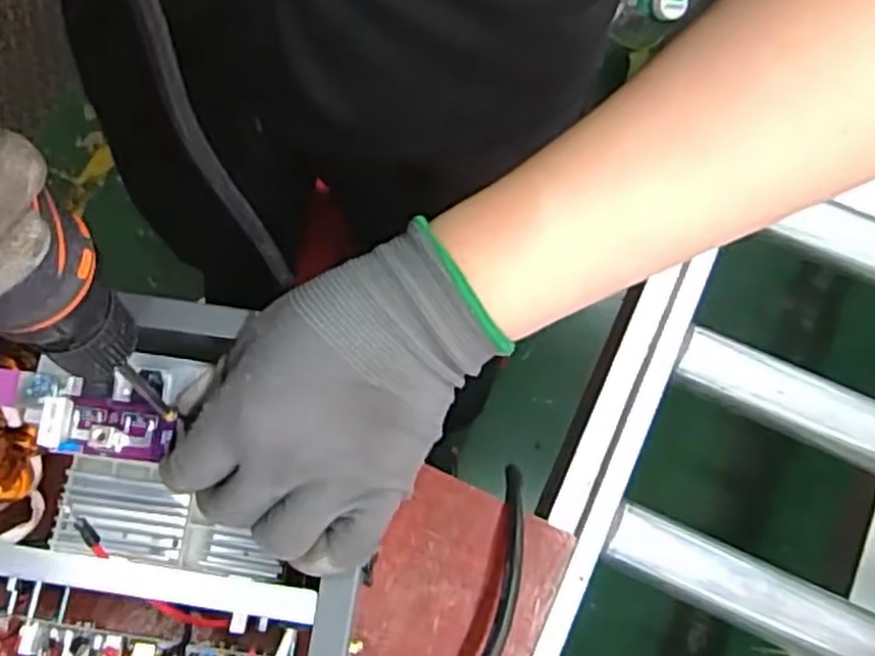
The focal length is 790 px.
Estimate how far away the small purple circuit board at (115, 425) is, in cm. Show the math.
Edges: (37, 421), (175, 435)
Real size ≈ 6.4 cm
Size in the image = √((175 − 37)² + (435 − 421)²) = 139 px
Distance = focal length × real size / size in the image = 790 × 6.4 / 139 = 36.4 cm
